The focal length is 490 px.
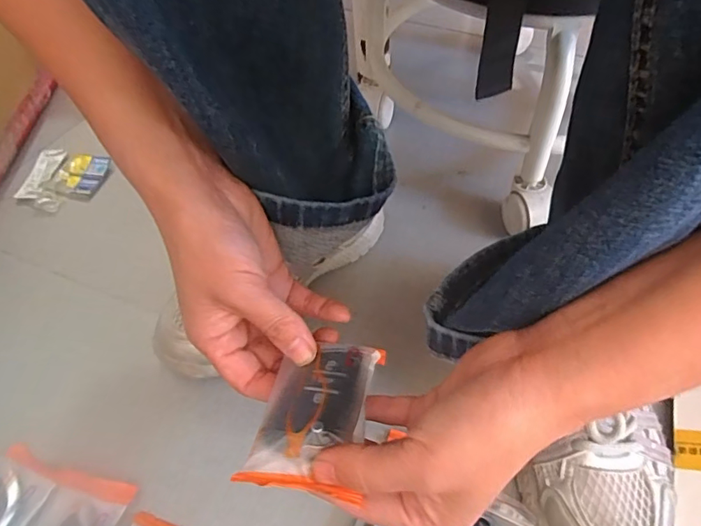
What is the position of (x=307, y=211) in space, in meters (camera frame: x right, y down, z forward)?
(-0.023, -0.029, 0.285)

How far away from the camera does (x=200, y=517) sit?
1.120 ft

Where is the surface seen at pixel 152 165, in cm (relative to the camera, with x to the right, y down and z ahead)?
(-9.3, -4.5, 24.2)

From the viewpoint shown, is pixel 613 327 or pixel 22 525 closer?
pixel 613 327

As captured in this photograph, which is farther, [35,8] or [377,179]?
[377,179]

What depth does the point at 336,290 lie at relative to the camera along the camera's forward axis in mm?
483

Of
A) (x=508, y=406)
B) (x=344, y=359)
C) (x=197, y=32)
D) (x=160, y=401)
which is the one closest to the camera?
(x=508, y=406)

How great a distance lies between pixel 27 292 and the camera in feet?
1.602

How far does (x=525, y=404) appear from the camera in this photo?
177 mm

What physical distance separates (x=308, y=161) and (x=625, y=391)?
232mm

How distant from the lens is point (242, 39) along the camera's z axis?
9.38 inches

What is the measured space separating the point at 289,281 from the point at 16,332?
0.320m

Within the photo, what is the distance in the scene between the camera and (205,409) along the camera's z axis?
1.298 ft

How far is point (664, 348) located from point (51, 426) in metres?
0.429

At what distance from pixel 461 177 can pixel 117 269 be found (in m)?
0.374

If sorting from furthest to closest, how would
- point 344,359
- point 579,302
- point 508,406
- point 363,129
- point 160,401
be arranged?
point 160,401
point 363,129
point 344,359
point 579,302
point 508,406

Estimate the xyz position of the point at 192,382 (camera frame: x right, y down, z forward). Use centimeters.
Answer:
(-13.0, 10.0, 41.2)

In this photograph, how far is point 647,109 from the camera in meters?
0.176

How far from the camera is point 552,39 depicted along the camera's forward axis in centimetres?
39.0

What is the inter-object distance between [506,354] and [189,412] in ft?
0.941

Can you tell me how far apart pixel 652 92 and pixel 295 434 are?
195 millimetres

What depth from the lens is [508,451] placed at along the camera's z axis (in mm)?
175

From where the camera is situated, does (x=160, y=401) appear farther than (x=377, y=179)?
Yes
